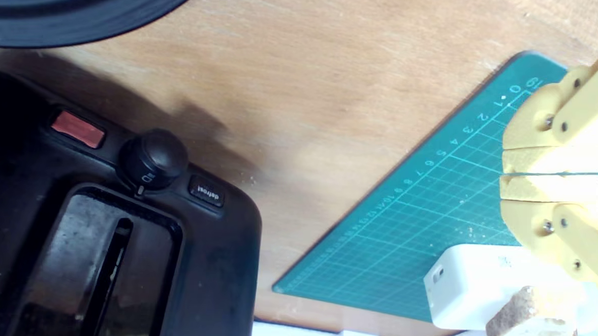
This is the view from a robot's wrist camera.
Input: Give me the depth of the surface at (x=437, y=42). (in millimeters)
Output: 242mm
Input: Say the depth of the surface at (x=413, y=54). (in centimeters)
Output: 24.8cm
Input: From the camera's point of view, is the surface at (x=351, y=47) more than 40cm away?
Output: no
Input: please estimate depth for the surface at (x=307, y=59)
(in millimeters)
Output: 253mm
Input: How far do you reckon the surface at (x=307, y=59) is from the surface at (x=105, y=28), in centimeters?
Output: 12.1cm
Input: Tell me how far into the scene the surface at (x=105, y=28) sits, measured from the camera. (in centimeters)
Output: 21.5cm
